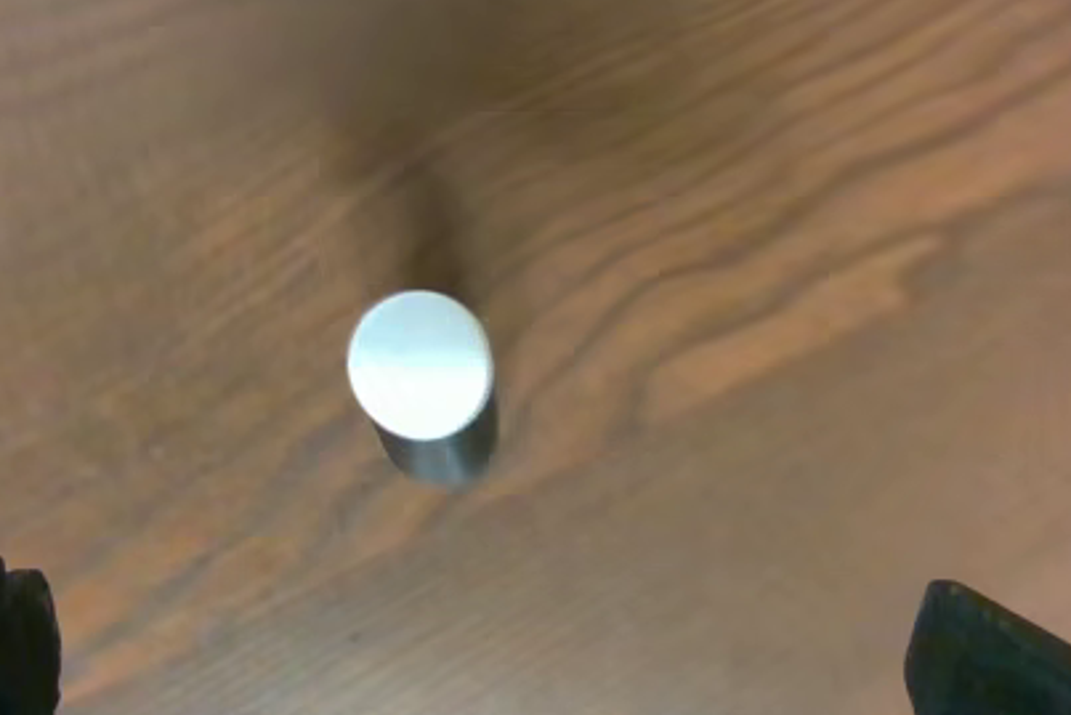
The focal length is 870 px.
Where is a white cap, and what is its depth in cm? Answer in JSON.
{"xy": [421, 362], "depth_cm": 17.6}
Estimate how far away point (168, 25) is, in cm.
30.7
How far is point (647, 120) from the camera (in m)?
0.302
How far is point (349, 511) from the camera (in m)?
0.280
